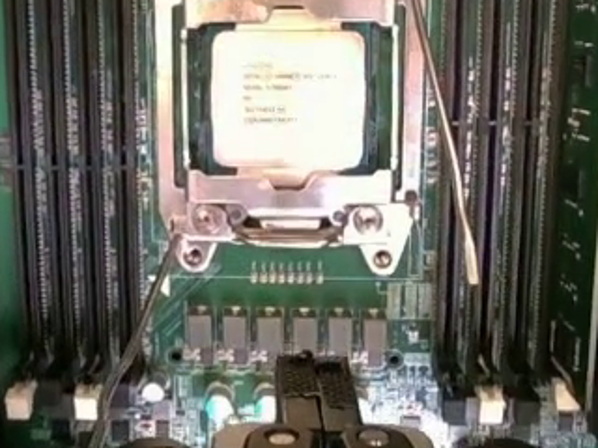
| the spot at pixel [589, 282] camera depth | 19 cm |
| the spot at pixel [303, 383]/the spot at pixel [19, 346] farther from lens | the spot at pixel [19, 346] |
| the spot at pixel [339, 232] depth (from camera) | 22 cm |
| the spot at pixel [200, 83] observed depth | 20 cm |
